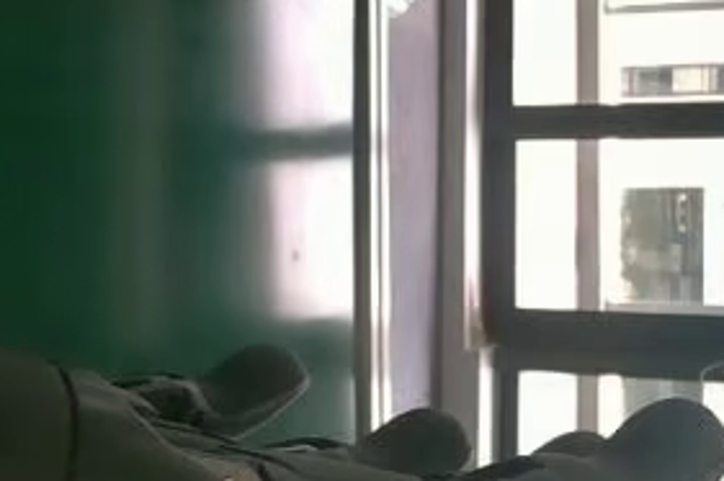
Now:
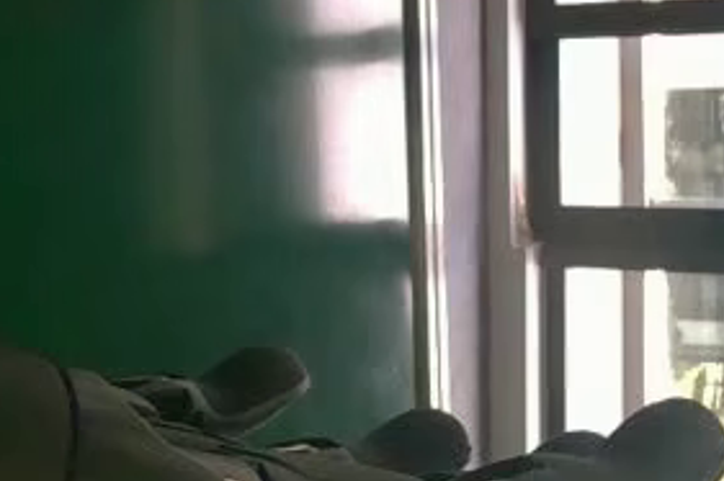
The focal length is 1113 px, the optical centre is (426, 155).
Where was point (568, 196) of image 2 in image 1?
[523, 298]
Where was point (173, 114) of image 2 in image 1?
[113, 220]
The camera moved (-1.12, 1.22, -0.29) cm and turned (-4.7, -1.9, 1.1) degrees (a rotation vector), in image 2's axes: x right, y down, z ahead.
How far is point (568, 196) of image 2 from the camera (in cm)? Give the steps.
Same point in image 1: (523, 298)
Lens distortion: small
With the camera's turn undone = (523, 298) rotated by (4.7, 1.9, -1.1) degrees = (561, 204)
Parallax in y = 204 - 196 = 8 px, too small to triangulate
Depth ≈ 276.5 cm
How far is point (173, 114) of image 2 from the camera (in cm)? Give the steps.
Same point in image 1: (113, 220)
Lens distortion: small
With the camera's turn undone = (113, 220) rotated by (4.7, 1.9, -1.1) degrees = (153, 134)
Parallax in x = 153 - 173 = -20 px
Pixels from centre = 153 - 426 = -273 px
Depth = (focal length × move right - pixels from centre × move ahead) / parallax = (1113 × (-1.12) - (-273) × (-0.29)) / (-20) = (-1246.56 - 79.17) / (-20) = -1325.73 / (-20) = 66.3 cm
